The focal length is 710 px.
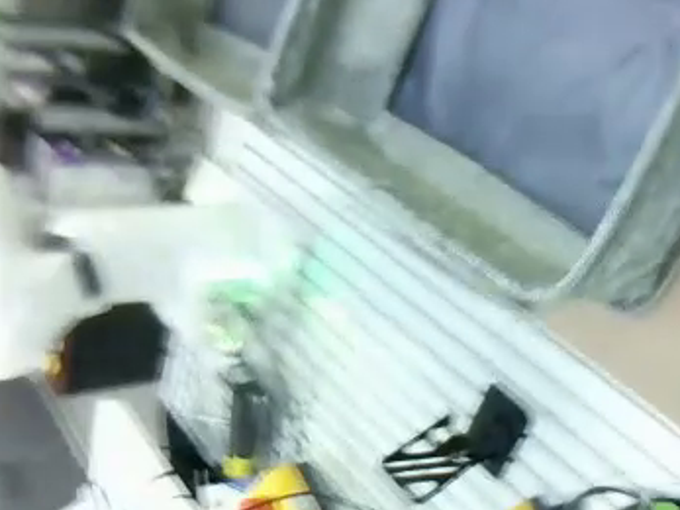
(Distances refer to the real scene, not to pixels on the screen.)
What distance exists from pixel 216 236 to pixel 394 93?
0.39 m

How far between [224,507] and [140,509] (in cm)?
15.7

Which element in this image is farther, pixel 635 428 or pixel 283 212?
pixel 283 212

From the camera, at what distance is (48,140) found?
2.22 m

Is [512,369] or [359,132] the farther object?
[512,369]

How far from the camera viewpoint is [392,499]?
0.76m

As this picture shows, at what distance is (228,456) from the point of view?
0.95m

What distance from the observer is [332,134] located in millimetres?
502

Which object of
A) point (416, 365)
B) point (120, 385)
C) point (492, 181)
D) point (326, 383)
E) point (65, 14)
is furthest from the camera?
point (120, 385)

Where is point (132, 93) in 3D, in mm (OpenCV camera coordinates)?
(-666, -522, 2184)

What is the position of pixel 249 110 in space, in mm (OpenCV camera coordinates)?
(-72, -114, 553)

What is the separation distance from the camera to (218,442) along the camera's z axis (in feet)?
3.20

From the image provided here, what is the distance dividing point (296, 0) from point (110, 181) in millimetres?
1982

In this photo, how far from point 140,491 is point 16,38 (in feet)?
4.81

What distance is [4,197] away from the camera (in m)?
0.68

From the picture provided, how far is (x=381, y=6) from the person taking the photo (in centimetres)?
50.7

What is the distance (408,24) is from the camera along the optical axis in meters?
0.51

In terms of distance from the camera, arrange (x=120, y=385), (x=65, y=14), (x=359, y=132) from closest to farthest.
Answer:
(x=359, y=132) → (x=65, y=14) → (x=120, y=385)

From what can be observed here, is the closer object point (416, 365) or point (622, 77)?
point (622, 77)

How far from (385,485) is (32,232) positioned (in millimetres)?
475

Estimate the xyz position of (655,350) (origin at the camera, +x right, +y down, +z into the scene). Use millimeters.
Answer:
(188, 54, 394)

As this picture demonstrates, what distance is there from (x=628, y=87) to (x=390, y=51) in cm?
18.8

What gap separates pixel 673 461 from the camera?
52.0 centimetres
